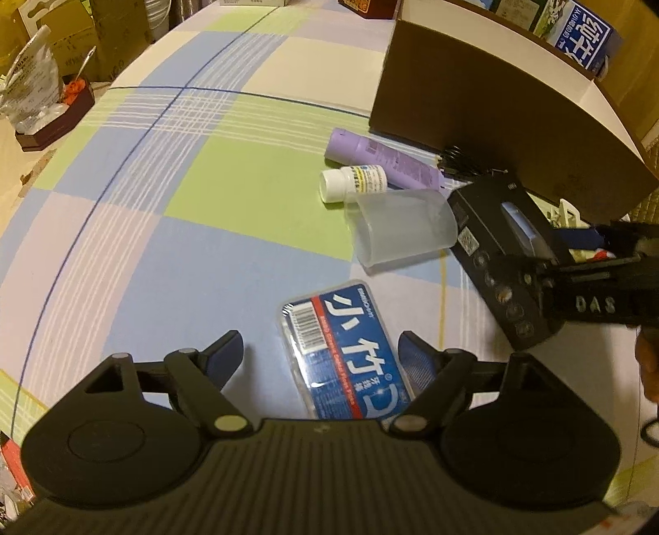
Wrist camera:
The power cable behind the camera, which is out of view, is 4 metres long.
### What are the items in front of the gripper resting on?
They are resting on a table covered with a pastel checked cloth in blue, green and pale pink.

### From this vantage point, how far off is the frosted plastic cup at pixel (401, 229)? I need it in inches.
About 7.3 inches.

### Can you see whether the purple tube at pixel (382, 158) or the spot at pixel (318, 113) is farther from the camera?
The spot at pixel (318, 113).

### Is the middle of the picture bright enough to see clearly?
Yes, the middle of the picture is well lit and easy to see.

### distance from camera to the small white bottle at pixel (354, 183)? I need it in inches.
About 7.8 inches.

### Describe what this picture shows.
A black gripper reaches toward a blue and white package on a checked tablecloth, with a purple tube, a small white bottle, a frosted cup, a black box and a larger open box further back.

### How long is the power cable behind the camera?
The power cable is 4 metres long.

